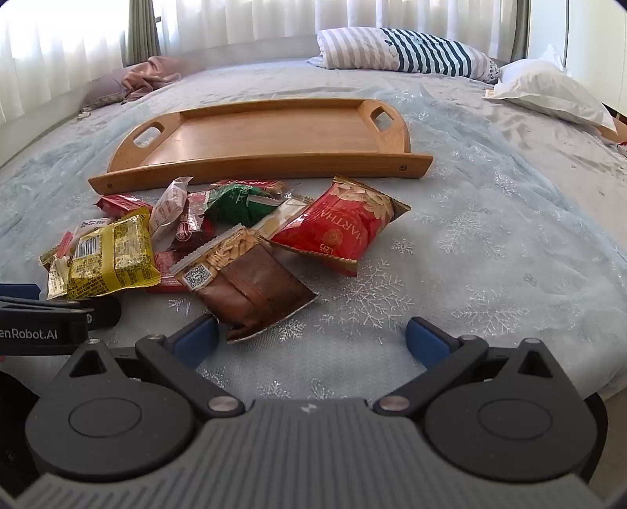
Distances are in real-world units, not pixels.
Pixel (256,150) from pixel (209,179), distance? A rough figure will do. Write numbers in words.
seven centimetres
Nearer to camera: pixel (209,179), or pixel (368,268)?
pixel (368,268)
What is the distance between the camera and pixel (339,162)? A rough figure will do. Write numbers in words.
twenty-six centimetres
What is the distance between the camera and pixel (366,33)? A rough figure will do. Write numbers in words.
one hundred five centimetres
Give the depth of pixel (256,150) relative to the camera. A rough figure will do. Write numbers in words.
thirty-two centimetres
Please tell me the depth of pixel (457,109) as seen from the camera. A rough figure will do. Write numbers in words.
forty centimetres
